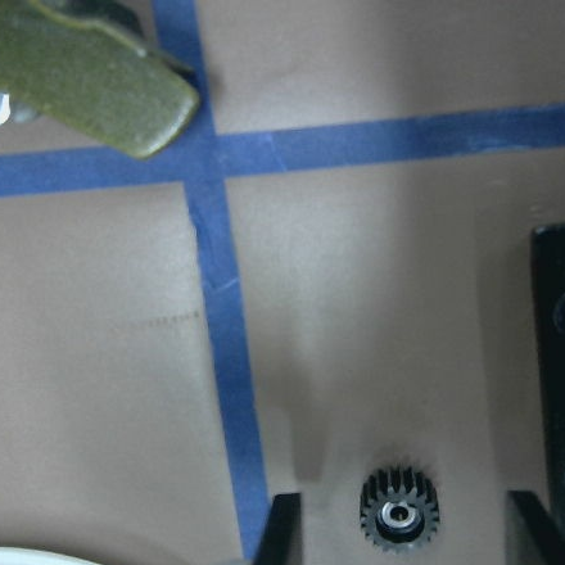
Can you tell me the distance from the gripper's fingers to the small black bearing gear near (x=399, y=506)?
0.2 inches
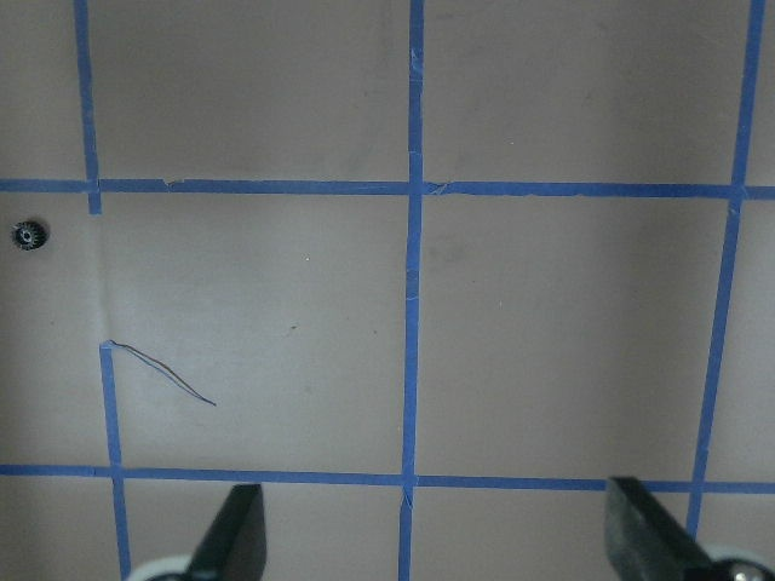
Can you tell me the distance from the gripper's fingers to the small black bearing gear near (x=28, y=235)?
16.2 inches
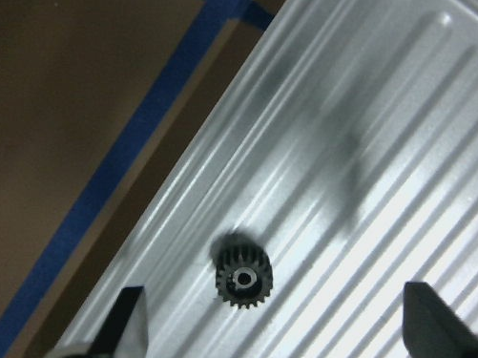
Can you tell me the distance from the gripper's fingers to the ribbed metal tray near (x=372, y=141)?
2.7 inches
